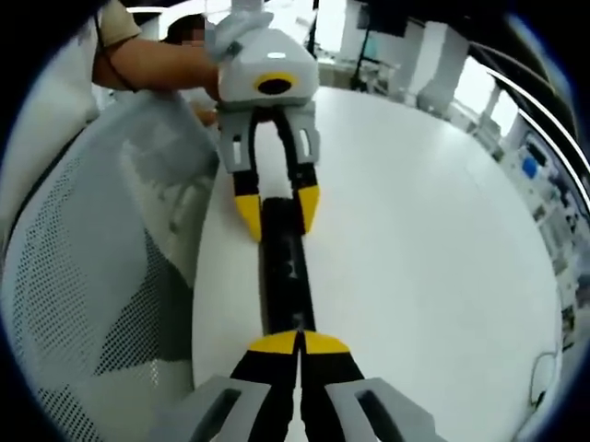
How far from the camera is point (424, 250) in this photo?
0.21m

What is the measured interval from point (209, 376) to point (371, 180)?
309 millimetres

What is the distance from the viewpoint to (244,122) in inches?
5.90

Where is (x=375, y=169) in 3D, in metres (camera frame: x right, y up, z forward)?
(0.128, 0.108, 0.286)

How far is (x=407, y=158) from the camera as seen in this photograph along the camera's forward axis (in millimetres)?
325

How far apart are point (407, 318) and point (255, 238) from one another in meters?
0.17

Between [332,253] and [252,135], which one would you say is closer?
[252,135]

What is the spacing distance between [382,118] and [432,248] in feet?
1.38

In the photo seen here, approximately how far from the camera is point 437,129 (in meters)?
0.52

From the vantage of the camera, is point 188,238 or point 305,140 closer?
point 305,140

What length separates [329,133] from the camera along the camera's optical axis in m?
0.34

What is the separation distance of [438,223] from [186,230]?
125.3 cm

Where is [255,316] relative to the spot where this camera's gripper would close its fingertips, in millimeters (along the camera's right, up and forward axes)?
(-46, -14, 28)

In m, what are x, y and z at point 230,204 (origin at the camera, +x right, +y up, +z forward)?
(-0.077, 0.036, 0.217)

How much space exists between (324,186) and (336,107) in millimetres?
347

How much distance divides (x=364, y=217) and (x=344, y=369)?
192 mm

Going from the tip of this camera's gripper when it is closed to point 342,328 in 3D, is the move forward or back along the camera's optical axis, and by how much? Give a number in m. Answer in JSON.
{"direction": "forward", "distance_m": 0.029}

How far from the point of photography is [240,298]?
0.16 metres

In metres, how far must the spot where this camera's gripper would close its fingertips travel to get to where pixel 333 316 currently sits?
0.04

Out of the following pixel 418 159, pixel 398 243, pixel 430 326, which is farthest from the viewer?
pixel 418 159

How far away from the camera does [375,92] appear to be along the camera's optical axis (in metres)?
1.62

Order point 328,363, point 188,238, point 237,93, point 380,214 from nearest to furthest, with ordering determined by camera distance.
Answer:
point 328,363 < point 237,93 < point 380,214 < point 188,238

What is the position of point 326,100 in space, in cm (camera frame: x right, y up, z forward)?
(8.7, 39.3, 46.2)

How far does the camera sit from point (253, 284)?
17.1 cm

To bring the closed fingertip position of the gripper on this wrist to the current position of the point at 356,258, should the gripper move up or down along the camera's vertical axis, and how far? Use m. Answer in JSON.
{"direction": "up", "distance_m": 0.032}

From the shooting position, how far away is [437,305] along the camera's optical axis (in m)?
0.17

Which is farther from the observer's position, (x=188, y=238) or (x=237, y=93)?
(x=188, y=238)
